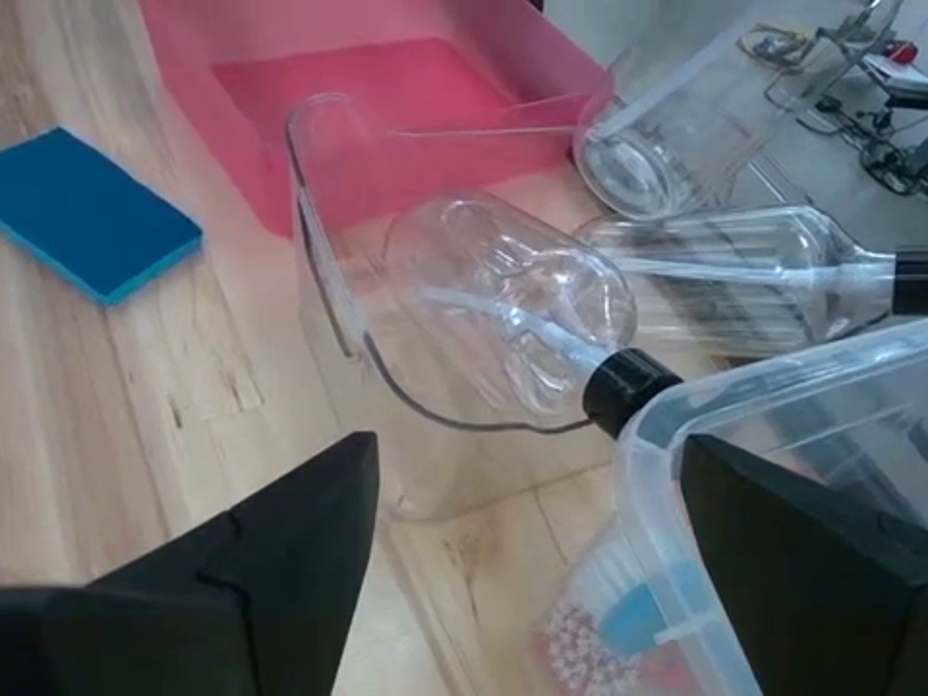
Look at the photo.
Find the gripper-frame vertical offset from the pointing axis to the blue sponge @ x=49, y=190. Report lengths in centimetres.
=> Up by 2.2 centimetres.
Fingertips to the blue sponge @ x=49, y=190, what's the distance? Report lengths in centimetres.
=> 32.2 centimetres.
